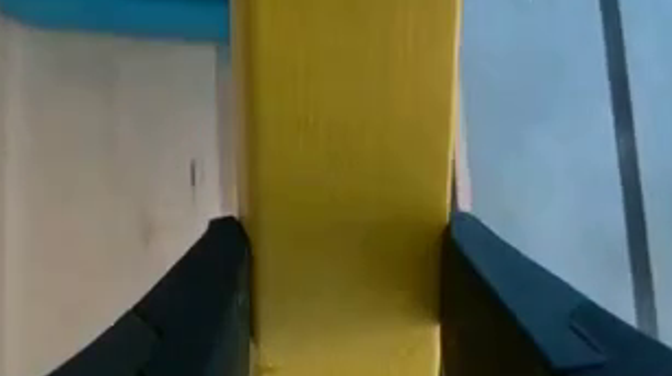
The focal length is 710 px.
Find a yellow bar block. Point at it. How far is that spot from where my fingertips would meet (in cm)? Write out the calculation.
Where the fingertips would meet: pixel (336, 246), depth ≈ 10.9 cm
Yellow bar block: pixel (344, 12), depth ≈ 8.8 cm
Ahead = object depth - fingertip depth = 8.8 - 10.9 = -2.1 cm
Right of the fingertips ≈ -0.1 cm
Down from the fingertips ≈ -3.3 cm
Total distance = √(ahead² + right² + down²) = √((-2.1)² + (-0.1)² + (-3.3)²) = 3.9 cm
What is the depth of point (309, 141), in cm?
9.3
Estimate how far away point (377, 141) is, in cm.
9.4
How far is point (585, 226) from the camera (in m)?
1.644
